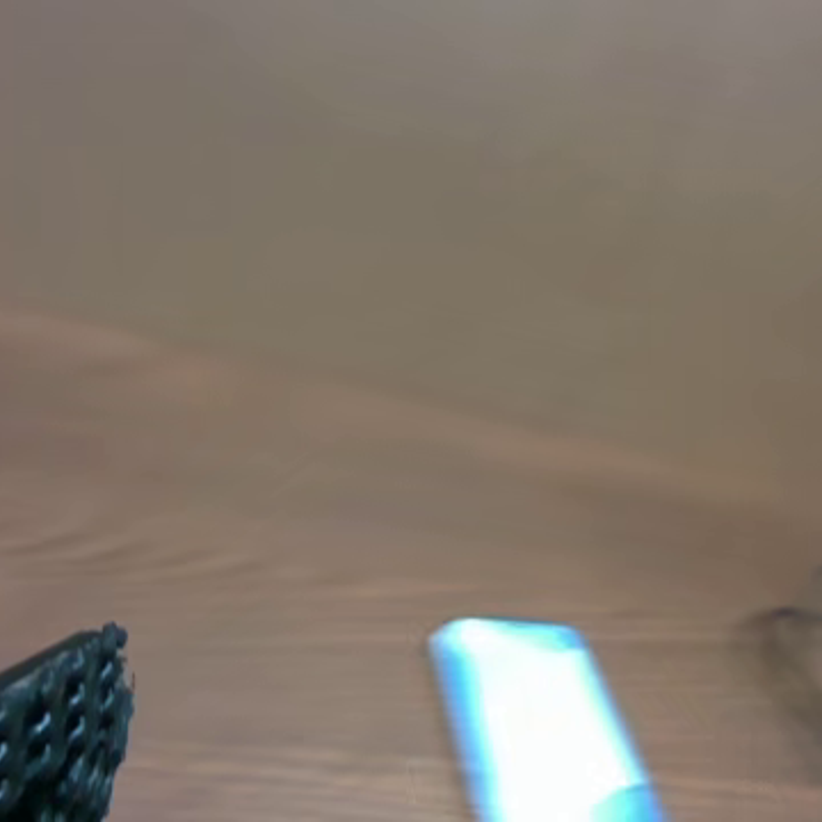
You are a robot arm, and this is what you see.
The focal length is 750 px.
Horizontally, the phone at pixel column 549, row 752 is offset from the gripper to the right.
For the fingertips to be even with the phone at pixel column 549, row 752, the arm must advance 191mm.
